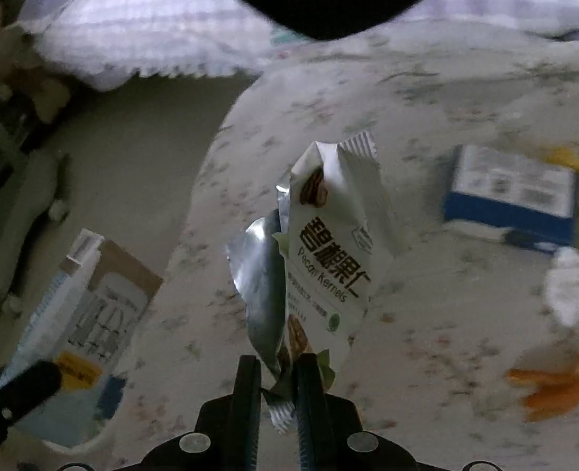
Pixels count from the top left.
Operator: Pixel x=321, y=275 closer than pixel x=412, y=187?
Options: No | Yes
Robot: Yes
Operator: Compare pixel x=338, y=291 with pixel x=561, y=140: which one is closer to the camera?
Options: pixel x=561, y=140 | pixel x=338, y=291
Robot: pixel x=338, y=291
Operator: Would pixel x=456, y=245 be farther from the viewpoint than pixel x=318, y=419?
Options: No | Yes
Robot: Yes
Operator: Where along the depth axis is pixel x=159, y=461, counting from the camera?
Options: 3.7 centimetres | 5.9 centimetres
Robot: 5.9 centimetres
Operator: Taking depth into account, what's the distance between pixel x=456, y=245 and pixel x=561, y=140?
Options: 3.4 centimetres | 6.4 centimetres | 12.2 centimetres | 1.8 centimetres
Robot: 12.2 centimetres
